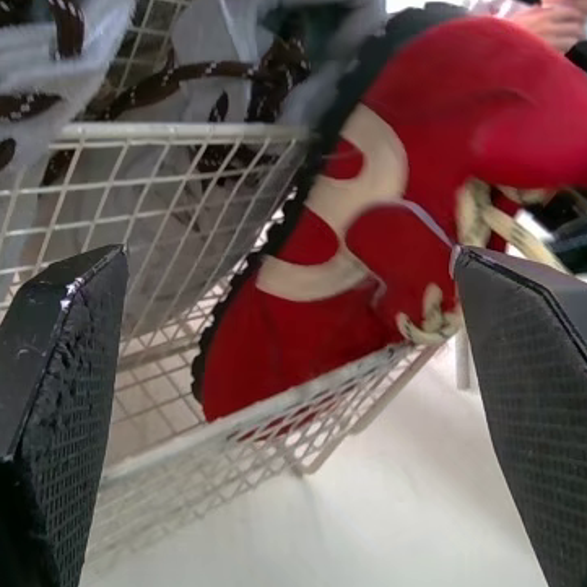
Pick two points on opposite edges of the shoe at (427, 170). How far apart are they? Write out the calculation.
Real size ≈ 15.6 cm
Edge pixels: (193, 387), (554, 54)
Size in pixels = √((554 − 193)² + (387 − 54)²) = 491 px
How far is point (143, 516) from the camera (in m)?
0.23
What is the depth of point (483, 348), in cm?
9.4
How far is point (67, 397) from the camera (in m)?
0.07
